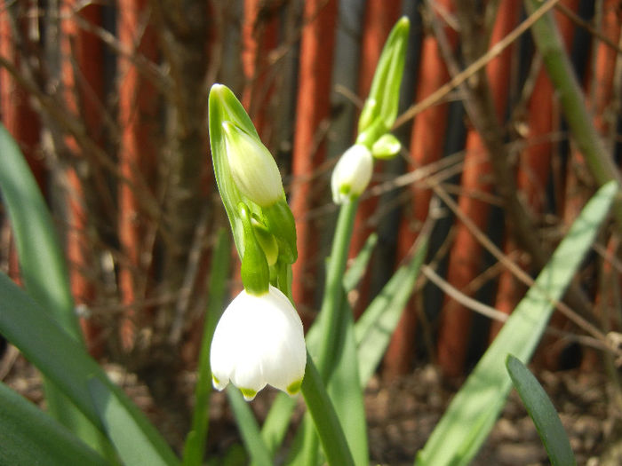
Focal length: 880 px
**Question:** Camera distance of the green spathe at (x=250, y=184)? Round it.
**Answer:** The depth is 13cm.

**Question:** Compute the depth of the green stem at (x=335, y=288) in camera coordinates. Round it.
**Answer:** 18cm from the camera.

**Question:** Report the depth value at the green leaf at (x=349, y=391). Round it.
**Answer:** I'd estimate 19cm.

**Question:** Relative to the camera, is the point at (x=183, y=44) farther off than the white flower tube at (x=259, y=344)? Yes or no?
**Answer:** yes

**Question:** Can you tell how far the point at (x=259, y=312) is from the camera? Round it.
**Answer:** It's roughly 13cm from the lens.

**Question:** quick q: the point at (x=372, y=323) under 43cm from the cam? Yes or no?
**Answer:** yes

